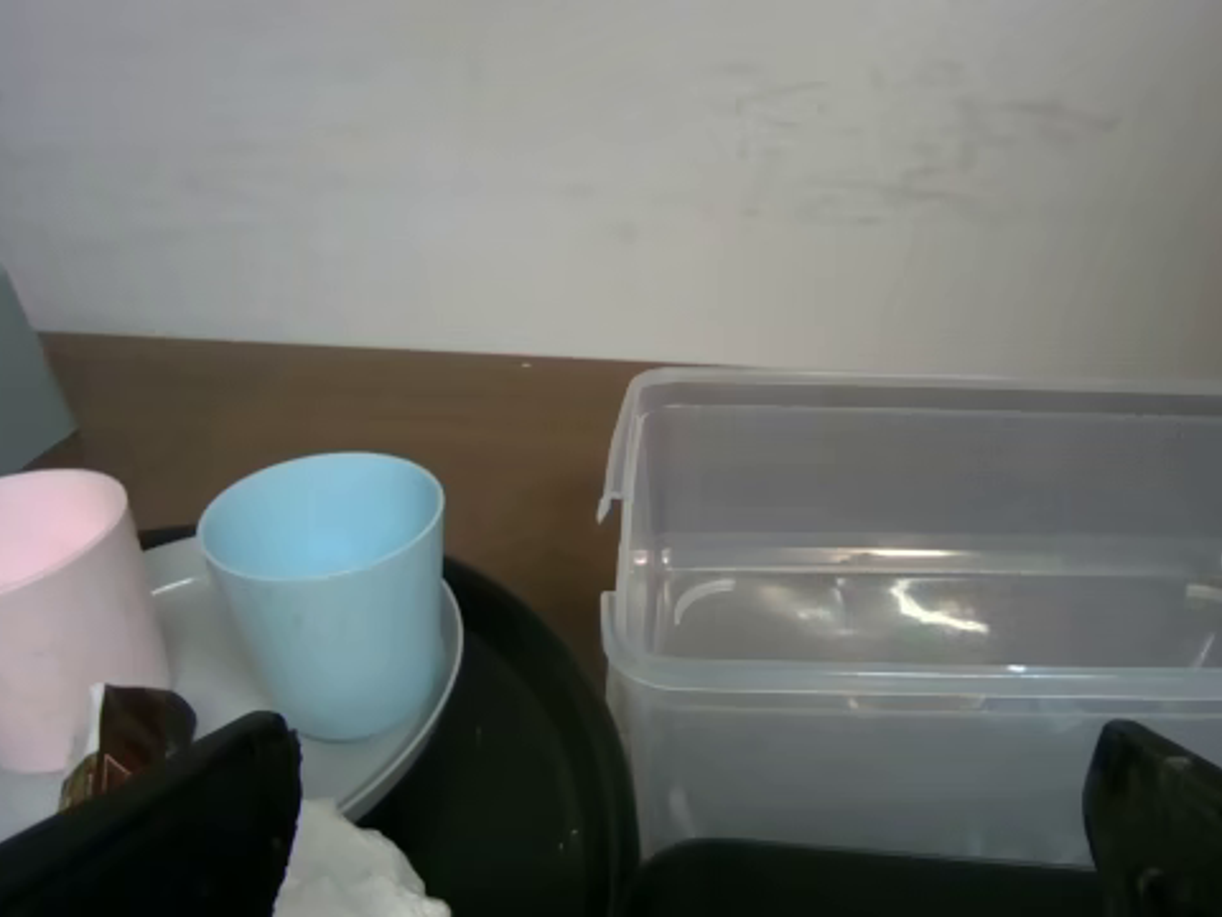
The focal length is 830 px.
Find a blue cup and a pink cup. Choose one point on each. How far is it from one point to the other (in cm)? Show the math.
Blue cup: at (319, 533), depth: about 29.9 cm
Pink cup: at (19, 622), depth: about 24.0 cm
Difference in the image plane: about 6.6 cm
Depth difference = 29.9 - 24.0 = 5.9 cm
Distance = sqrt(difference in the image plane^2 + depth difference^2) = sqrt(6.6^2 + 5.9^2) = 8.9 cm
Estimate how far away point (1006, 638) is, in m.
0.367
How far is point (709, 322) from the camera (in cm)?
61.0
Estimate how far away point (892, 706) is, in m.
0.199
